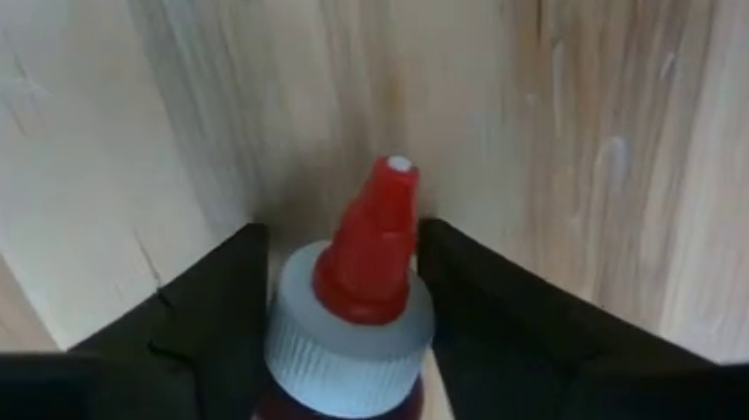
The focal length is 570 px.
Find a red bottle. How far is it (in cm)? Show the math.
Position in the image: (349, 340)
Opposite edges: (275, 299), (434, 328)
Apparent size = sqrt((434 - 275)**2 + (328 - 299)**2) = 162 px
Physical size ~ 2.5 cm
Depth = focal length * physical size / apparent size = 570 * 2.5 / 162 = 8.8 cm
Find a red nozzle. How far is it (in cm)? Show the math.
Position in the image: (359, 276)
Opposite edges: (355, 322), (378, 159)
Apparent size = sqrt((378 - 355)**2 + (322 - 159)**2) = 165 px
Physical size ~ 2.5 cm
Depth = focal length * physical size / apparent size = 570 * 2.5 / 165 = 8.6 cm
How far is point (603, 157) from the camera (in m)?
0.099
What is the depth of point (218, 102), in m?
0.096
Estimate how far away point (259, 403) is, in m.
0.093
